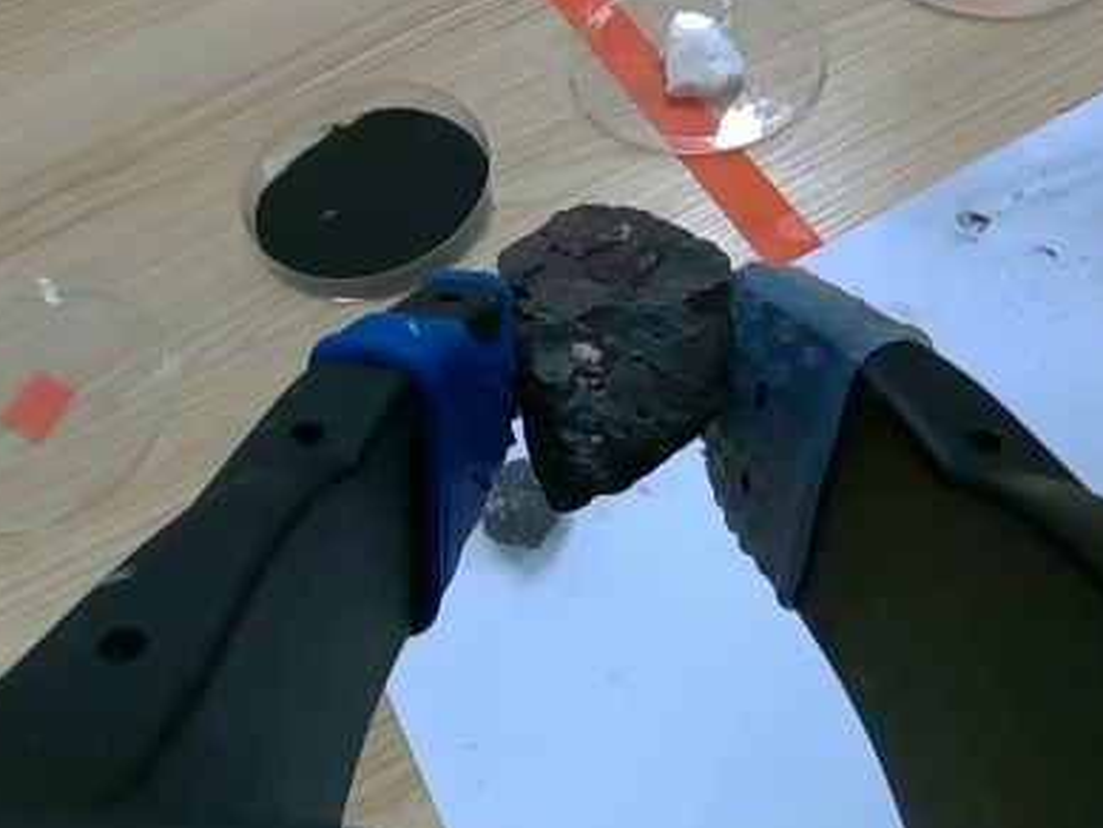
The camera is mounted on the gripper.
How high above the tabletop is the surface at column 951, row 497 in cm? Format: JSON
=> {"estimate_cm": 20.3}
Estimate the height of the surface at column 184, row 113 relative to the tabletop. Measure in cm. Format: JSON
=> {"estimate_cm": 0.0}
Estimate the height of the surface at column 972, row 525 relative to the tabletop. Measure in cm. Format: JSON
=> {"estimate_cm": 20.4}
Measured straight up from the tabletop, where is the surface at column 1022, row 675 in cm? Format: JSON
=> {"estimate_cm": 20.3}
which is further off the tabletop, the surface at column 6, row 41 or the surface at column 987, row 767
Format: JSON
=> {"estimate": "surface at column 987, row 767"}
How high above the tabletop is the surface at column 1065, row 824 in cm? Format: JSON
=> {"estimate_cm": 20.3}
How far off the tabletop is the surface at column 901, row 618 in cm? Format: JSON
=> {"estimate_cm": 18.9}
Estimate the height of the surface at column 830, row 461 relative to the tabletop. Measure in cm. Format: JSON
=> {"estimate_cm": 18.9}
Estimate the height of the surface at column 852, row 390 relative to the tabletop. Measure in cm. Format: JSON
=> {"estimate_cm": 19.8}
